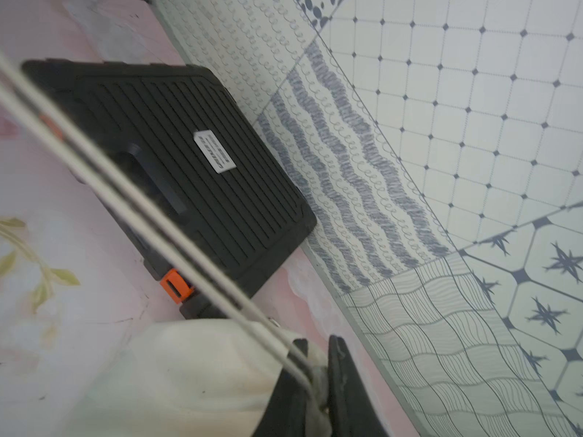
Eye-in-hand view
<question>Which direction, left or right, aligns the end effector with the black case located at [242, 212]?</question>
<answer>Pretty sure it's left.</answer>
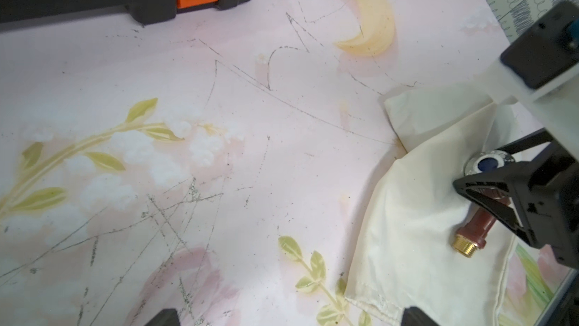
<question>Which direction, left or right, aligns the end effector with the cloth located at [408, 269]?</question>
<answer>Pretty sure it's right.</answer>
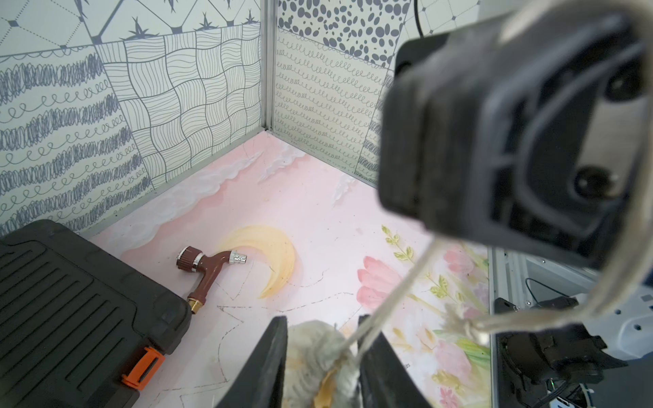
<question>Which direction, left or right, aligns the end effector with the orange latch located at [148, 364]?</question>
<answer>Pretty sure it's left.</answer>
